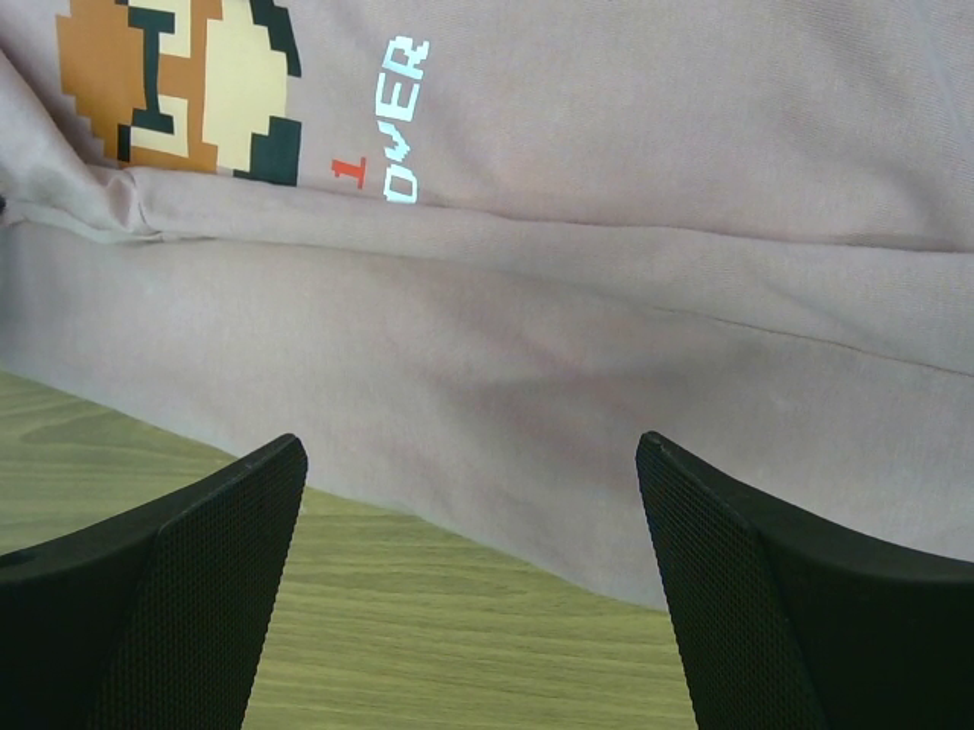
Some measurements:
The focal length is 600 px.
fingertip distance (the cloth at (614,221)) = 3.2 in
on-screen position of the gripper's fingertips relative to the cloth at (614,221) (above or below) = below
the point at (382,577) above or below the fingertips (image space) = below
